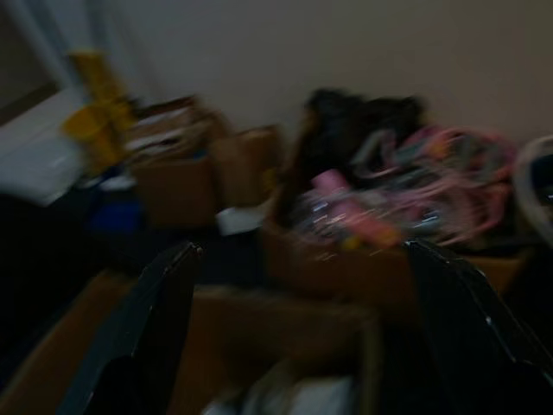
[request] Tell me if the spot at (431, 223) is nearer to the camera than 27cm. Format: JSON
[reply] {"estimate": false}
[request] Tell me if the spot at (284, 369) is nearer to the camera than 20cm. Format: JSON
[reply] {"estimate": false}
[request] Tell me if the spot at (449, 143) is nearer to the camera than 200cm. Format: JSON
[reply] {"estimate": true}
